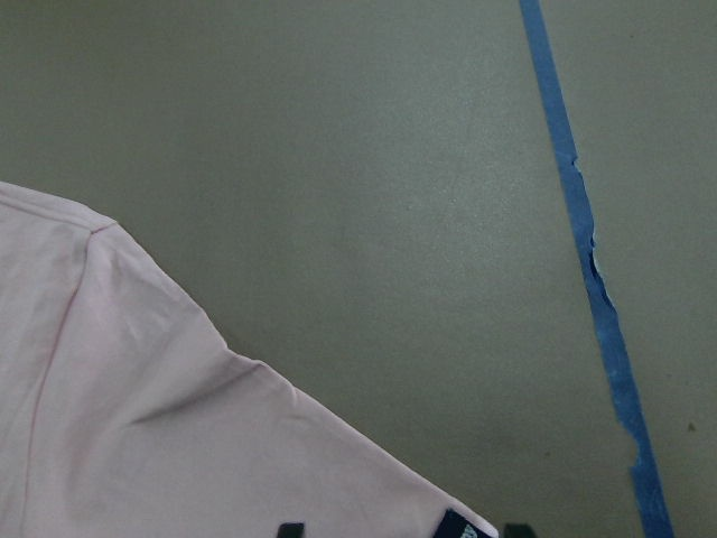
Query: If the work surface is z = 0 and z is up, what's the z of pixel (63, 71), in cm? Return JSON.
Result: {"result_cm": 0.0}
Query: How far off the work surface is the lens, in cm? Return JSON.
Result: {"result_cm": 21.7}
